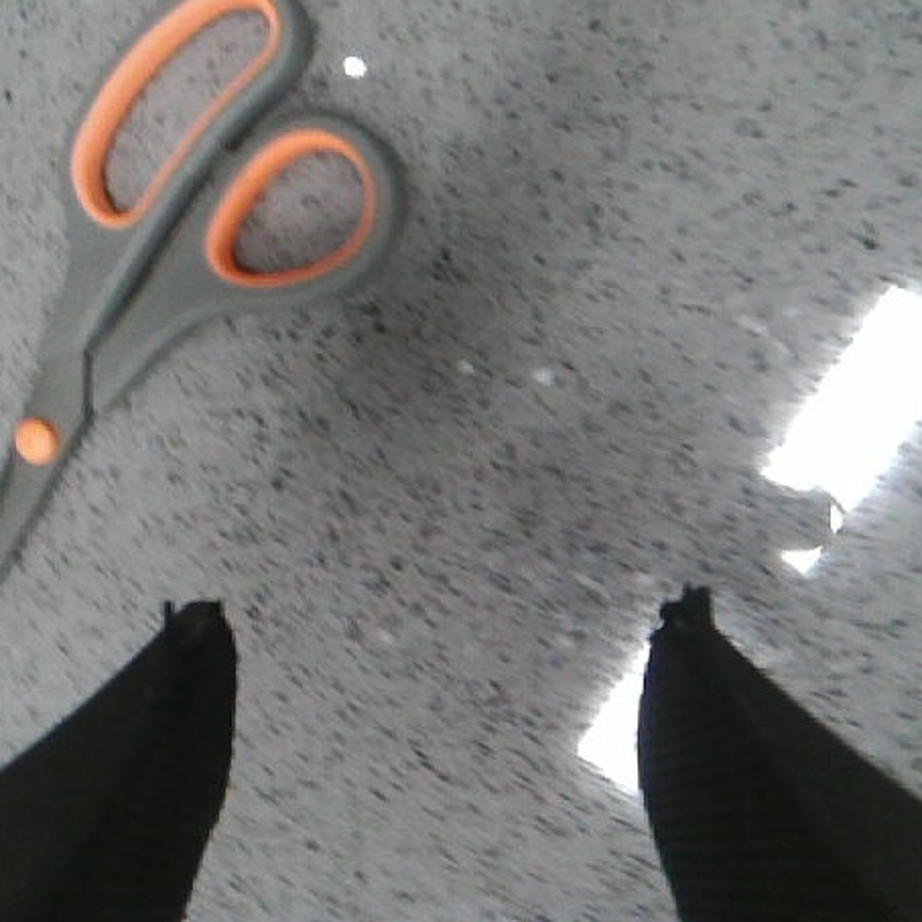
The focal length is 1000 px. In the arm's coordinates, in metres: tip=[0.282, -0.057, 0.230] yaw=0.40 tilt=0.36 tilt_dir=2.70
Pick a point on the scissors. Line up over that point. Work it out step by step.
Scissors: at (153, 271)
Going straight down, the gripper lands at: (550, 496)
Gap right in the picture ~ -0.095 m
Gap up in the picture ~ 0.048 m
Picture right, in the arm's axes = (cos(yaw), sin(yaw)) = (cos(0.40), sin(0.40)) = (0.921, 0.389)
Picture up, in the arm's axes = (-sin(yaw), cos(yaw)) = (-0.389, 0.921)
Move = gap right * picture right + gap up * picture up = -0.095 * (0.921, 0.389) + 0.048 * (-0.389, 0.921) = (-0.106, 0.007) m
New position = tip + move = (0.282, -0.057) + (-0.106, 0.007) = (0.176, -0.050) m
Distance to move = sqrt((-0.106)**2 + 0.007**2) = 0.106 m
Lined up already (within 0.02 m)? 0.106 >= 0.02, so no
